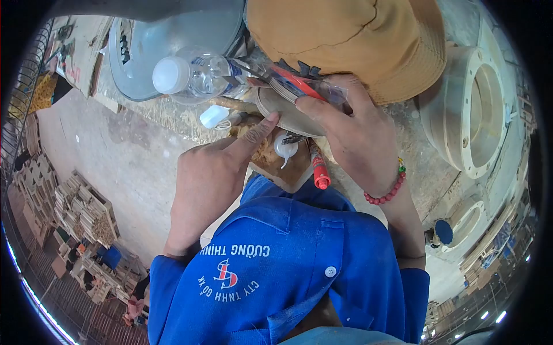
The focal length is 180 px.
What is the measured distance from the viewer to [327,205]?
0.303 m

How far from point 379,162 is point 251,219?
143 mm

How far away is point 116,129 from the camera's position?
119.9 centimetres

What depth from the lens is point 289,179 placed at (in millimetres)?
313

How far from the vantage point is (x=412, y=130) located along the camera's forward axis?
0.302 metres

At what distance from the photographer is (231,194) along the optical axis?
0.185m

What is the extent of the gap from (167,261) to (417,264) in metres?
0.427

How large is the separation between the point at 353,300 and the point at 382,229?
0.103 m

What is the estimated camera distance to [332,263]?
159 millimetres

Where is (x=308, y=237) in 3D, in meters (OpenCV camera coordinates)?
(0.040, 0.067, 0.177)

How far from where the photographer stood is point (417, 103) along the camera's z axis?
10.51 inches

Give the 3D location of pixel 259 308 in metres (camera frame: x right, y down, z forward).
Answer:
(-0.011, 0.130, 0.134)

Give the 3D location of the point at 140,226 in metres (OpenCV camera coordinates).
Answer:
(-1.866, 0.756, 1.959)

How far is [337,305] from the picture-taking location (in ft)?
0.413

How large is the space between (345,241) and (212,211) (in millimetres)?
147

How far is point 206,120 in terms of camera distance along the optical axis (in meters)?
0.299

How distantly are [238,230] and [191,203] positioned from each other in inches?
2.30

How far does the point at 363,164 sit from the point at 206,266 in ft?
0.621
